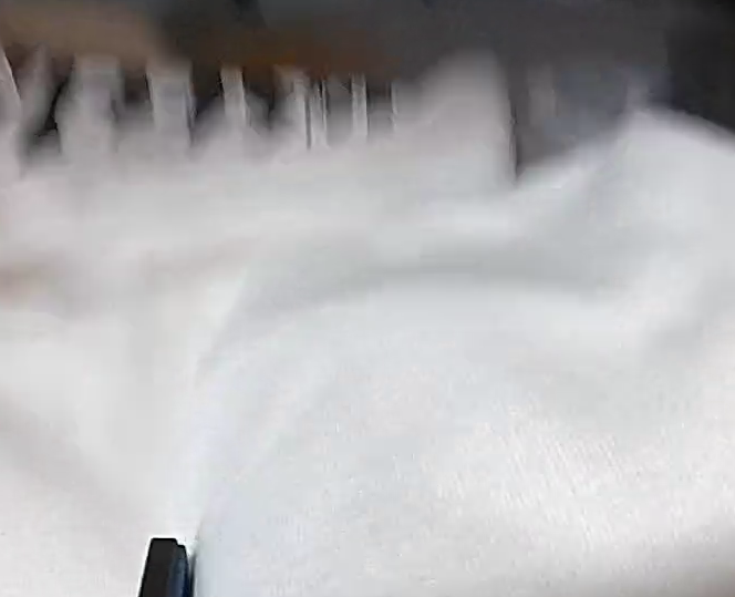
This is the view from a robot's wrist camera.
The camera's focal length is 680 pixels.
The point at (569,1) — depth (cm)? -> Somewhere near 53.0cm.
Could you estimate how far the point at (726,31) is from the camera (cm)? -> Maybe 31.5cm.
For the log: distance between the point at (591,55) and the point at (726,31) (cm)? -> My estimate is 12.5cm.
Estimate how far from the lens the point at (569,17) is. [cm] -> Roughly 49.7cm.
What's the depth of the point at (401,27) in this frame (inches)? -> It's 20.2in away.
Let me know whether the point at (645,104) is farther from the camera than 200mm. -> Yep.
